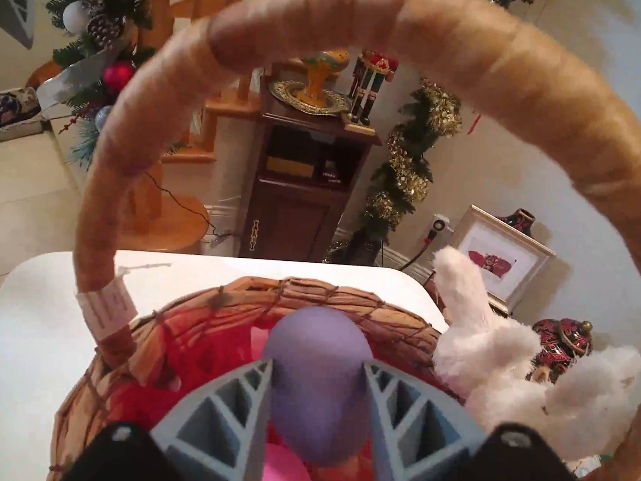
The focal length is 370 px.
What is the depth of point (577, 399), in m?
0.12
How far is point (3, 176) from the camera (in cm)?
142.0
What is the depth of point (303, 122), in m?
0.97
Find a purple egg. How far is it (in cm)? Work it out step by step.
Location: (319, 350)
Edges: (311, 306), (331, 465)
Apparent size = √((331 − 311)² + (465 − 306)²) = 160 px
True size ≈ 5.3 cm
Distance = focal length × true size / apparent size = 370 × 5.3 / 160 = 12.3 cm
